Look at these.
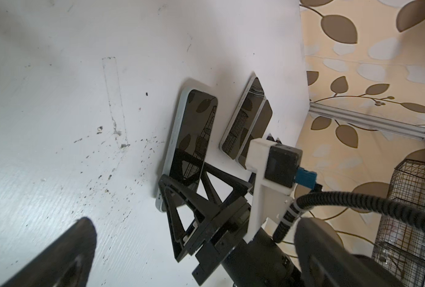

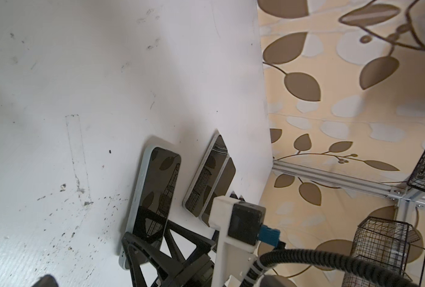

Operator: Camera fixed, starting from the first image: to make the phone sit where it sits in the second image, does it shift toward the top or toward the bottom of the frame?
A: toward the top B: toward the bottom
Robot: B: toward the bottom
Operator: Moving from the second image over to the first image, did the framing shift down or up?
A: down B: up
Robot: A: down
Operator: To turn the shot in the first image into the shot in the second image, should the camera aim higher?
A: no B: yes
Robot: B: yes
